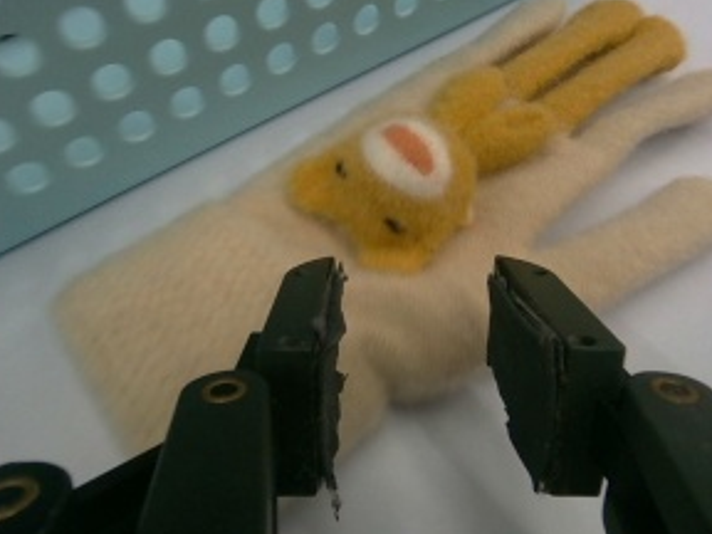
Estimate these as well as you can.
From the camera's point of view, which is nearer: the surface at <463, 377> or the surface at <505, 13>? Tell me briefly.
The surface at <463, 377>, I think.
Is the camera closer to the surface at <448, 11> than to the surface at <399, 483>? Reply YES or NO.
NO.
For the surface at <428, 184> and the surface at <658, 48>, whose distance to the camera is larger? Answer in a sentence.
The surface at <658, 48> sits farther back.
